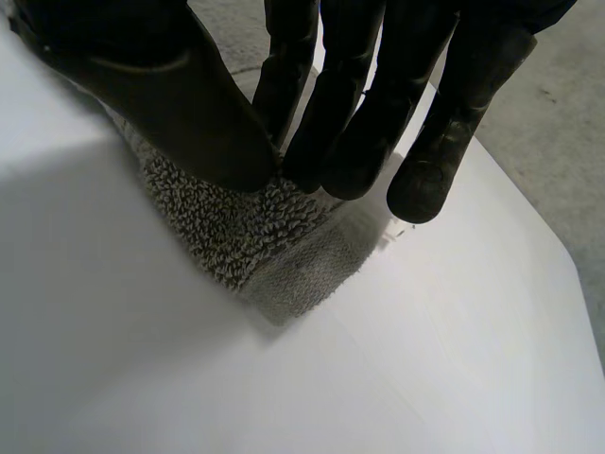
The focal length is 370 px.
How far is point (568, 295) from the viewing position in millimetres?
444

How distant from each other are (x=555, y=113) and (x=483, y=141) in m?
0.100

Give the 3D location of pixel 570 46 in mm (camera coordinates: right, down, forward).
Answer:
(368, -240, 500)

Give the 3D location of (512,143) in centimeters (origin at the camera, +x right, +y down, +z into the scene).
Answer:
(33.2, -12.5, 57.5)

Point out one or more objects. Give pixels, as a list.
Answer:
- towel (250, 232)

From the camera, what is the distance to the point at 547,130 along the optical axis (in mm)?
547

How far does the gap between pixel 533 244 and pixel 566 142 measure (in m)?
0.197

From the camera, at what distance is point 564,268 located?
1.665ft

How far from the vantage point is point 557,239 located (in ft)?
1.906

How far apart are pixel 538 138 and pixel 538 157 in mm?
29

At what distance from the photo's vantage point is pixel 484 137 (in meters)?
0.590

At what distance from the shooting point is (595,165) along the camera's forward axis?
536mm

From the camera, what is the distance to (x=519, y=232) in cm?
44.1

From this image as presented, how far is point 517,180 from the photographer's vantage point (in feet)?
1.936

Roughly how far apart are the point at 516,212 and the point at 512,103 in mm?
182
